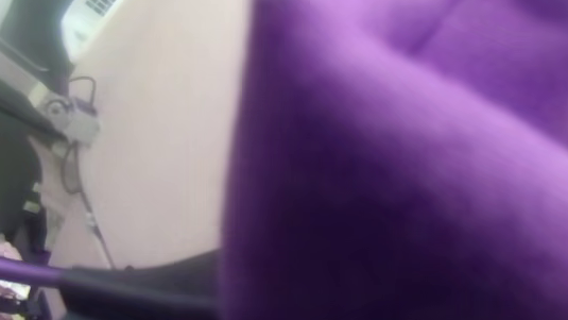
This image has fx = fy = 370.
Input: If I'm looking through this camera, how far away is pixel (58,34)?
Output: around 99 centimetres
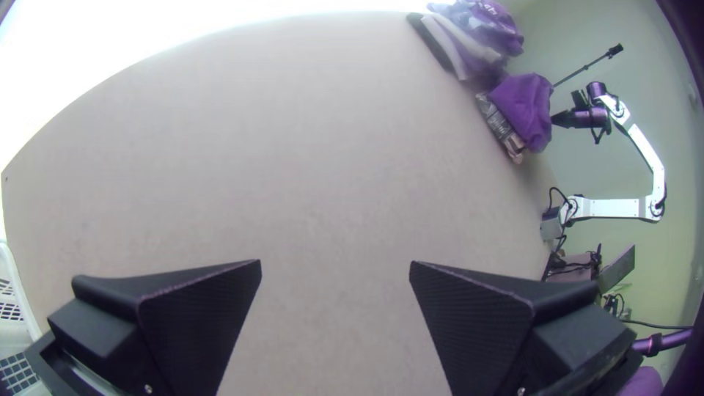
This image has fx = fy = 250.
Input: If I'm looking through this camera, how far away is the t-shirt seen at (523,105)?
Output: around 41 centimetres
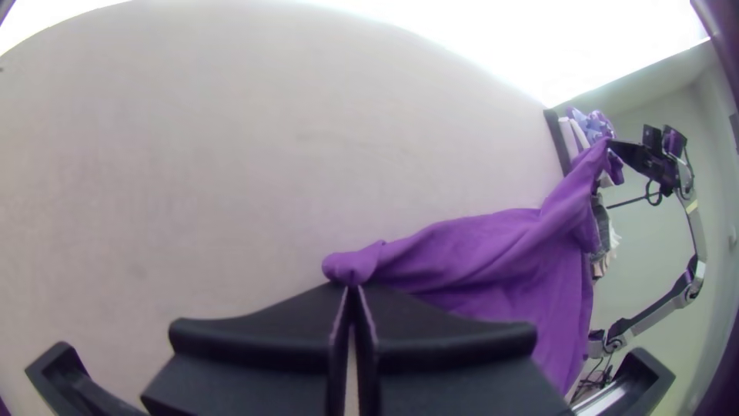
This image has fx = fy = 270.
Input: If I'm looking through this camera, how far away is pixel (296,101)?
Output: around 15 centimetres
